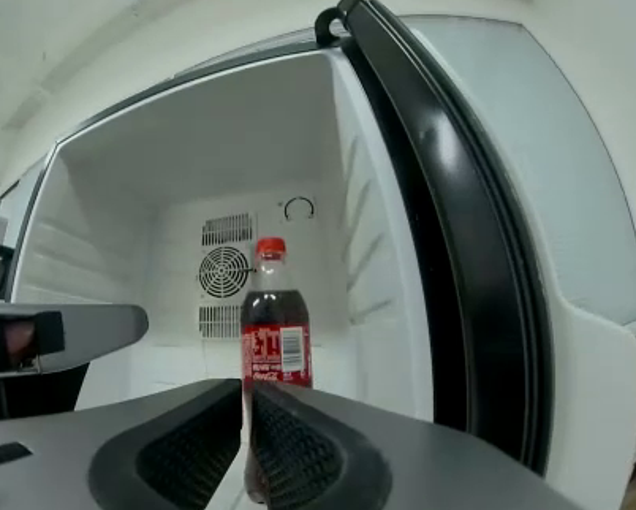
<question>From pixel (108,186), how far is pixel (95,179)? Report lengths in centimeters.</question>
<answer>2.5 cm.</answer>
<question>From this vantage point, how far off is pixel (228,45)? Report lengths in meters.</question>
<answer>1.119 m.</answer>
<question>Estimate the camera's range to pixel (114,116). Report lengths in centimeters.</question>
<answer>19.1 cm.</answer>
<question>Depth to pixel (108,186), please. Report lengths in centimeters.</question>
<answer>26.8 cm.</answer>
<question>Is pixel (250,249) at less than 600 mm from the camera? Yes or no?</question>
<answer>Yes.</answer>
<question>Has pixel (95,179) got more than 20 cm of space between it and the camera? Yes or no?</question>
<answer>Yes.</answer>
